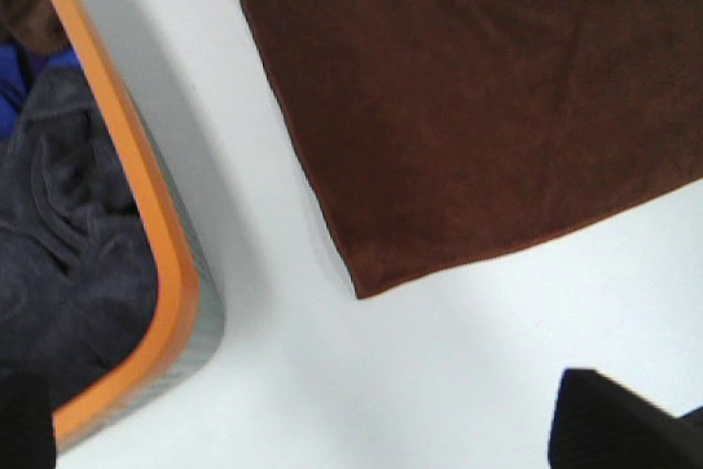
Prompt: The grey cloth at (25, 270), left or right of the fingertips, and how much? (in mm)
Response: left: 148

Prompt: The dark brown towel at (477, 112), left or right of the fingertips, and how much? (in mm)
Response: right: 132

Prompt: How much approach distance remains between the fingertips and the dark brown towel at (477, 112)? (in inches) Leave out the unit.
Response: 14.6

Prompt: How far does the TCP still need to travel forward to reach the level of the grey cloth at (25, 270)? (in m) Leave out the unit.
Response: 0.223

